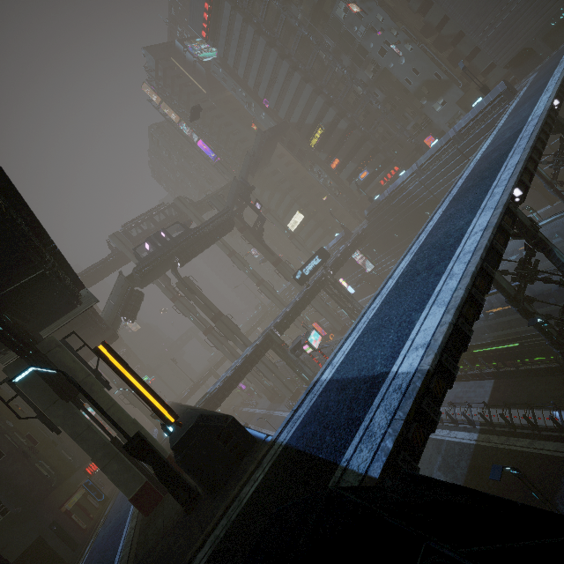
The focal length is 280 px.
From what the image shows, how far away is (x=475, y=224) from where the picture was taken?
9.52 metres

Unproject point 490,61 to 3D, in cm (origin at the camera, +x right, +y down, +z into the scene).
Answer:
(2825, -2992, 3822)

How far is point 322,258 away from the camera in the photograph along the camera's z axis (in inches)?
1657

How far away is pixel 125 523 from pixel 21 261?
45.8 ft

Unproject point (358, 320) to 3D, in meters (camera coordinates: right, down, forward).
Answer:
(3.00, 1.51, 11.09)

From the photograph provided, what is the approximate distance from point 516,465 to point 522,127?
1802 cm

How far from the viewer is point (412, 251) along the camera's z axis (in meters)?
12.9

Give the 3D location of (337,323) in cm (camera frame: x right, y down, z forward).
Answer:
(1043, 793, 5341)

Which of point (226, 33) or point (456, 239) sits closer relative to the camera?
point (456, 239)

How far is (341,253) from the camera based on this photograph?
46.8 metres

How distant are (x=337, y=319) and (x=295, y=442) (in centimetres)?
4781

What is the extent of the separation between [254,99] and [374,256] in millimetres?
43538

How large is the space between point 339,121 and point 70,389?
5587 cm

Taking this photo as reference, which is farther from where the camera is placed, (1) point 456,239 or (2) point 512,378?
(2) point 512,378

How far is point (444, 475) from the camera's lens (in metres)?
17.2

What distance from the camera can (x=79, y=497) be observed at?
24.2m

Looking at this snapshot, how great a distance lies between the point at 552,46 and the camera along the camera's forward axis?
3247cm

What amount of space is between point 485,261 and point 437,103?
1840 inches

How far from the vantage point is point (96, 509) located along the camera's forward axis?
83.9 ft

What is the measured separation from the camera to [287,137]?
205ft

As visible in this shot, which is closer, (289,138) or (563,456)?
(563,456)

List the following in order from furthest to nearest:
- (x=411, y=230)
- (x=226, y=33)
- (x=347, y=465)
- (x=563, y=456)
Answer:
(x=226, y=33) > (x=411, y=230) > (x=563, y=456) > (x=347, y=465)

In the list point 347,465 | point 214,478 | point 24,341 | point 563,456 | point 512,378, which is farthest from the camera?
point 512,378
